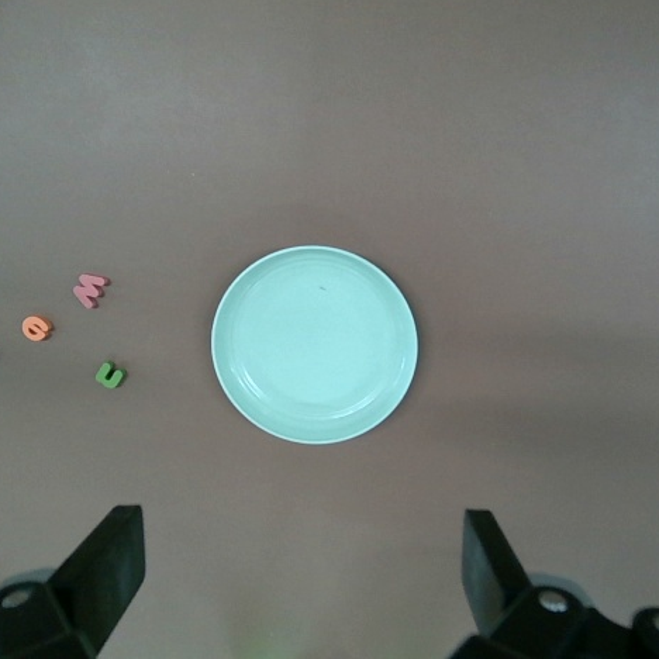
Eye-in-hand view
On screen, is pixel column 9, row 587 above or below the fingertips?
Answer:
below
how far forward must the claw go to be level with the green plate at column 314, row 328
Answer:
~38.2 centimetres
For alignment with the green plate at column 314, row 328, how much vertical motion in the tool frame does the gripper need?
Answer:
up by 1.0 centimetres
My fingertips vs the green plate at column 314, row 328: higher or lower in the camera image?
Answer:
lower
